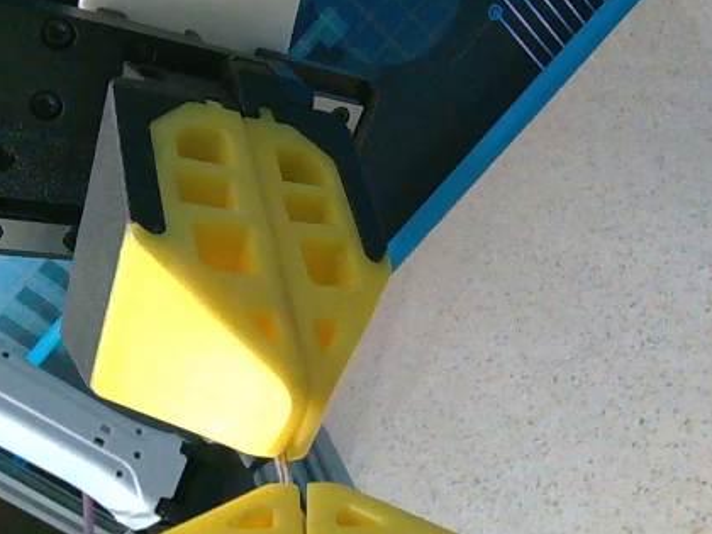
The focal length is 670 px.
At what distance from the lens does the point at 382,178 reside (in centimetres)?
84.3

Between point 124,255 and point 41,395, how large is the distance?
0.400 m

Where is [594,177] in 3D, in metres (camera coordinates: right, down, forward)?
(0.215, -0.082, 0.625)

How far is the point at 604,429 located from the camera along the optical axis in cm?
44.3

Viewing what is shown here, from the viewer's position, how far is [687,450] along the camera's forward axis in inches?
15.57

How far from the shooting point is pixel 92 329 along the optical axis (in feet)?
0.362

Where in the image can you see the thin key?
(287,467)

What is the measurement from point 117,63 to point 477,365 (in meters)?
0.480

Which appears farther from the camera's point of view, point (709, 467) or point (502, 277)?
point (502, 277)

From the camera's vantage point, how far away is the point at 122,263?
0.099 metres

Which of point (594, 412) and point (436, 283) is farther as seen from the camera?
point (436, 283)

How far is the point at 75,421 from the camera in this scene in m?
0.449

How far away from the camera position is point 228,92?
0.456 feet

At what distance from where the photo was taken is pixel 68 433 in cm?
44.4

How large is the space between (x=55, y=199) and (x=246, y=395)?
0.080 meters

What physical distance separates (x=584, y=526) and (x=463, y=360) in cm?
19.9

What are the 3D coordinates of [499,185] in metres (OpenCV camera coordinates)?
(0.153, -0.088, 0.735)

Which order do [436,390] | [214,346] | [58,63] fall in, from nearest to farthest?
1. [214,346]
2. [58,63]
3. [436,390]
